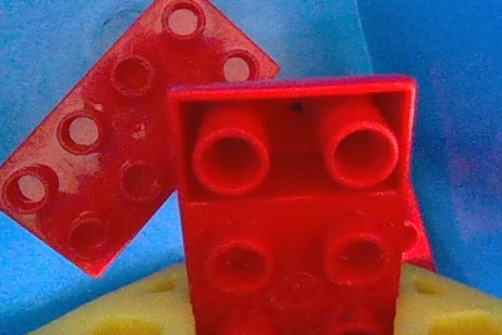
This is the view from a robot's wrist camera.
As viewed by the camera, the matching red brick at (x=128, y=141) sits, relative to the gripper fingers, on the left.
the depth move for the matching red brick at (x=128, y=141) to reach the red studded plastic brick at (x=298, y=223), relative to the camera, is closer
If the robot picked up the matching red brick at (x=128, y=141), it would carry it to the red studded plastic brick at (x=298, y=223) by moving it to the right in the frame.
